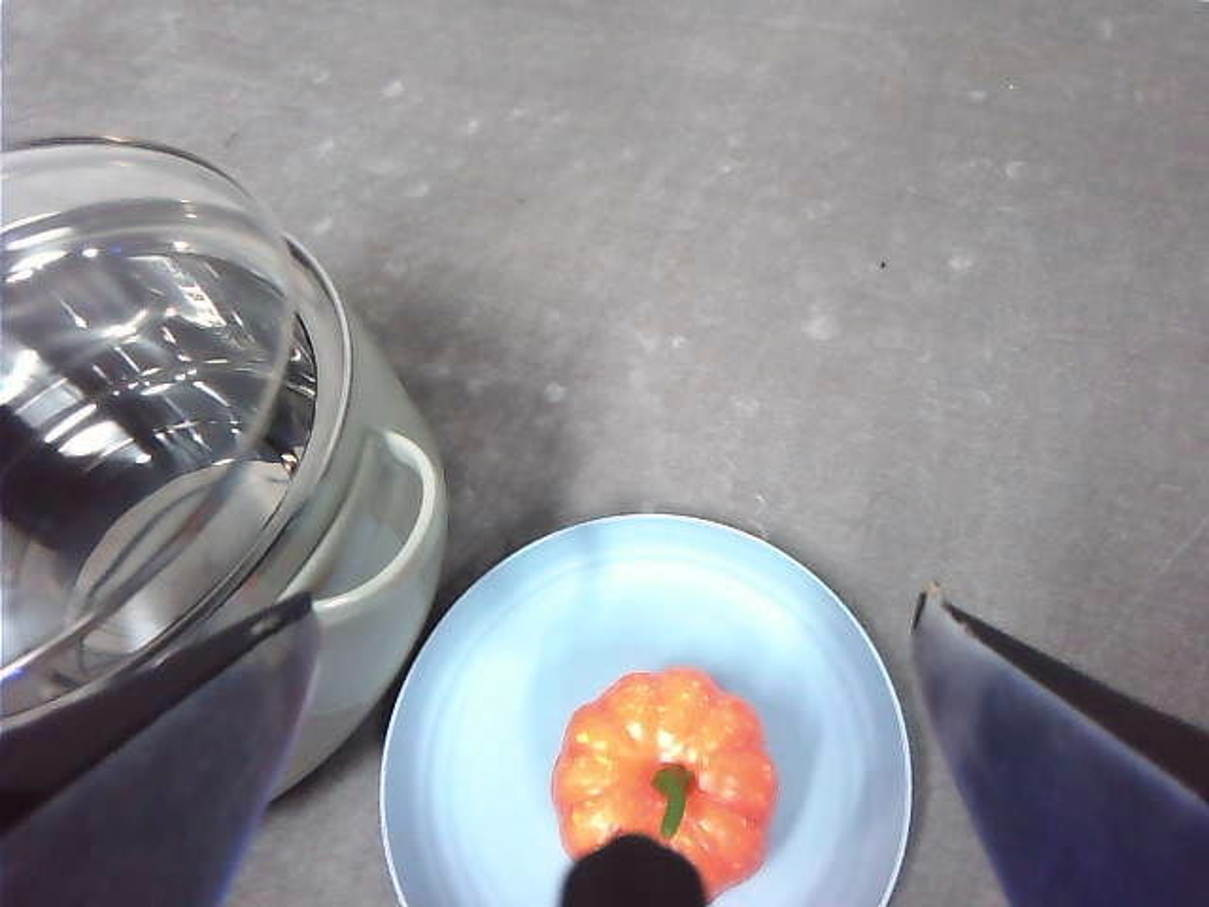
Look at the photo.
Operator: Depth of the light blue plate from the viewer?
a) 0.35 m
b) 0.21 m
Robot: a) 0.35 m
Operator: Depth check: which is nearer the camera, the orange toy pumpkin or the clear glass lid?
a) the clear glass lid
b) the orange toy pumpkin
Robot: b) the orange toy pumpkin
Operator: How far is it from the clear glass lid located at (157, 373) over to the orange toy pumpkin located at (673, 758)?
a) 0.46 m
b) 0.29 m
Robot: b) 0.29 m
